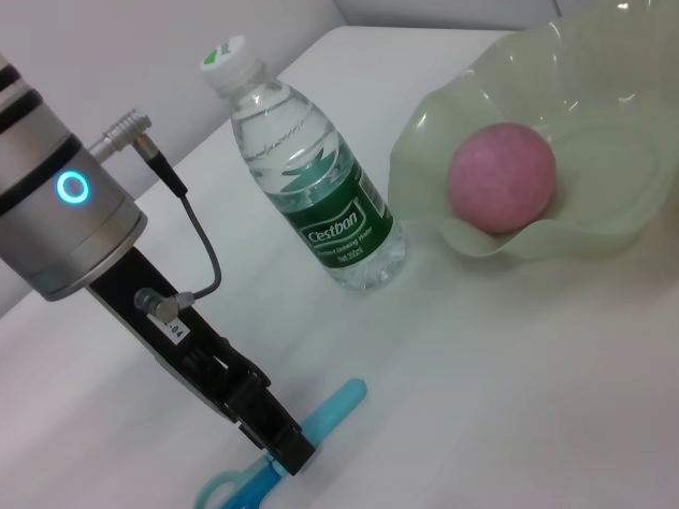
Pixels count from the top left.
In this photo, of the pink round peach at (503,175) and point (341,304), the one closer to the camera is the pink round peach at (503,175).
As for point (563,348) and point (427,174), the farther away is point (427,174).
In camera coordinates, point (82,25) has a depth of 28.3 inches.
